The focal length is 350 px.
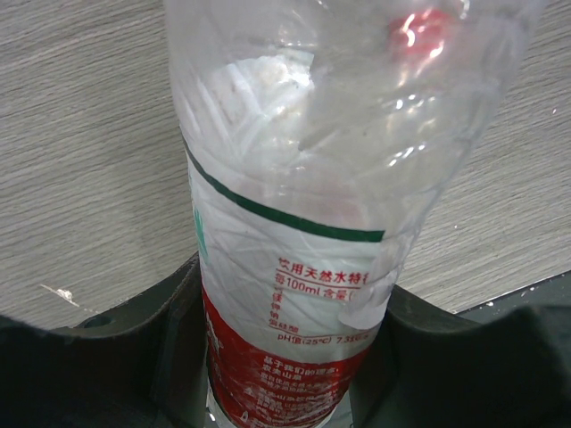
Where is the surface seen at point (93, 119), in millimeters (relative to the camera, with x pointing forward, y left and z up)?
(184, 103, 51)

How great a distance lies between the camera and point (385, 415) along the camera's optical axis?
84mm

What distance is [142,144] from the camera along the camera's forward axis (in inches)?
7.45

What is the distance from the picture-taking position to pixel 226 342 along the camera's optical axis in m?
0.093

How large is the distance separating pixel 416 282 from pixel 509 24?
16.2 cm

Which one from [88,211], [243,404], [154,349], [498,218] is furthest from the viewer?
[498,218]

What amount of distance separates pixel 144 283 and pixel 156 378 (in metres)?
0.136

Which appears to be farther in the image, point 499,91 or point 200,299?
point 499,91

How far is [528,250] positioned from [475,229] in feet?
0.138

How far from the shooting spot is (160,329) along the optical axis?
0.079 metres

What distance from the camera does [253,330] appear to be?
83 mm

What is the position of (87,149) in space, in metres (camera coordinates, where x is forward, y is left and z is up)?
(0.186, 0.107, 0.036)

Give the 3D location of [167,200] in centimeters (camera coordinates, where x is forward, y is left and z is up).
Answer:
(19.6, 6.7, 0.9)

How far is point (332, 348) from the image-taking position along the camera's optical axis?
0.263ft

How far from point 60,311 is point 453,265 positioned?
0.239 meters

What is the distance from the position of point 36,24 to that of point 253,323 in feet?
0.632

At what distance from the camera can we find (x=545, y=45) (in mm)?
206

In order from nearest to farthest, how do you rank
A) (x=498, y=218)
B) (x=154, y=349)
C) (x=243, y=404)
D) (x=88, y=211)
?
1. (x=154, y=349)
2. (x=243, y=404)
3. (x=88, y=211)
4. (x=498, y=218)

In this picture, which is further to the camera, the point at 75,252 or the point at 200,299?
the point at 75,252

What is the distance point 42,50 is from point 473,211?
25.8 centimetres

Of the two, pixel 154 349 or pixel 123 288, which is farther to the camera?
pixel 123 288

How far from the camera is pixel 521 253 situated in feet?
0.742

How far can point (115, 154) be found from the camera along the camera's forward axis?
0.619 ft
